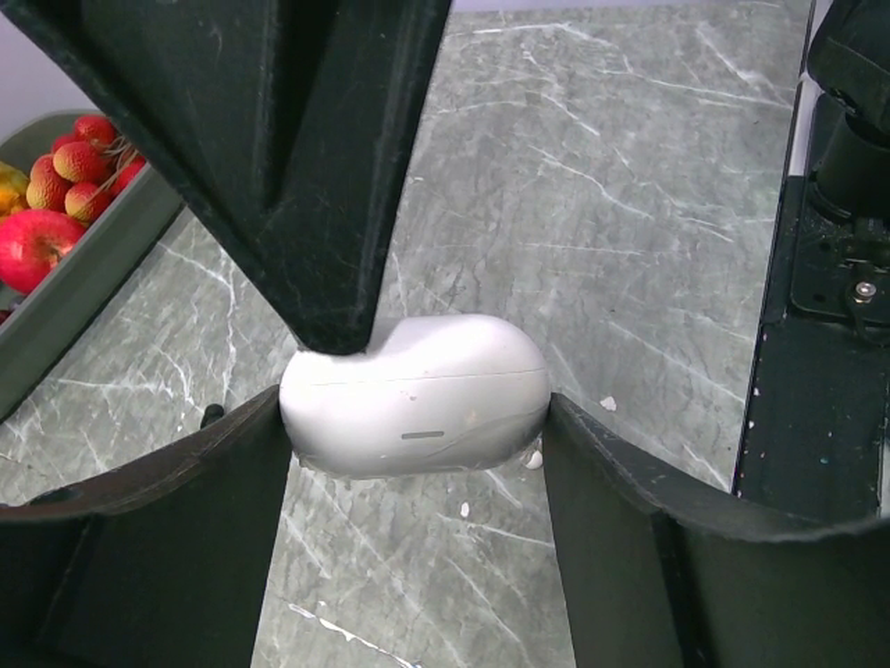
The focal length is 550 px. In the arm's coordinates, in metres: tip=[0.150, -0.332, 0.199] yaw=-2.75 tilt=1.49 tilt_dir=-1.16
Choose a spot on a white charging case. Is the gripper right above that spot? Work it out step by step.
White charging case: pixel (447, 393)
Spot straight below the gripper: (421, 402)
Error right in the image ≈ 0.012 m
Error up in the image ≈ -0.009 m
Image right, in the arm's axes = (cos(yaw), sin(yaw)) = (cos(-2.75), sin(-2.75)) = (-0.924, -0.382)
Image up, in the arm's axes = (-sin(yaw), cos(yaw)) = (0.382, -0.924)
Move = error right * image right + error up * image up = 0.012 * (-0.924, -0.382) + (-0.009) * (0.382, -0.924) = (-0.015, 0.004) m
New position = tip + move = (0.150, -0.332) + (-0.015, 0.004) = (0.135, -0.328) m
Distance to move = sqrt((-0.015)^2 + 0.004^2) = 0.016 m
Lined up (within 0.02 m)? 0.016 < 0.02, so yes
